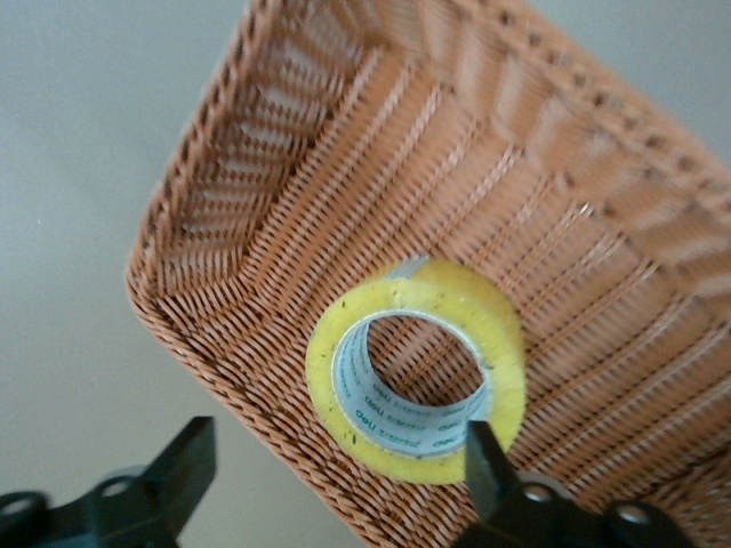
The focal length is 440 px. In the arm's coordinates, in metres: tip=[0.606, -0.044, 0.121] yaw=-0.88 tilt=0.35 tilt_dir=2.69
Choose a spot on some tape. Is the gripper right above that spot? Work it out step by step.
Tape: pixel (416, 370)
Going straight down, the gripper lands at: (412, 336)
Gap right in the picture ≈ 0.003 m
Gap up in the picture ≈ -0.023 m
Picture right, in the arm's axes = (cos(yaw), sin(yaw)) = (cos(-0.88), sin(-0.88)) = (0.637, -0.771)
Picture up, in the arm's axes = (-sin(yaw), cos(yaw)) = (0.771, 0.637)
Move = gap right × picture right + gap up × picture up = 0.003 × (0.637, -0.771) + (-0.023) × (0.771, 0.637) = (-0.016, -0.017) m
Target = tip + move = (0.606, -0.044) + (-0.016, -0.017) = (0.590, -0.061) m
Distance to move = √((-0.016)² + (-0.017)²) = 0.023 m
Lined up (within 0.02 m)? 0.023 ≥ 0.02, so no
